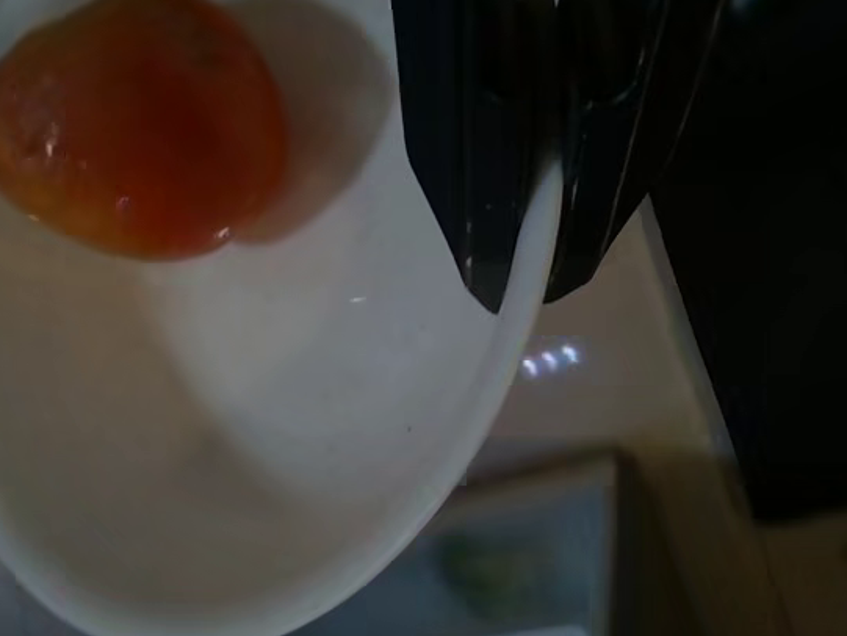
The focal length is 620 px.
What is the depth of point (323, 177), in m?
0.134
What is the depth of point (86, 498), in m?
0.127
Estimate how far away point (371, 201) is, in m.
0.132
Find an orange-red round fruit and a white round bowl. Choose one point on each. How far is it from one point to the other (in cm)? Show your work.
Orange-red round fruit: at (130, 119), depth ≈ 11.4 cm
White round bowl: at (248, 487), depth ≈ 13.1 cm
Gap across the image ≈ 7.3 cm
Depth gap = 13.1 − 11.4 = 1.7 cm
Straight-line distance = √(gap across the image² + depth gap²) = √(7.3² + 1.7²) = 7.5 cm
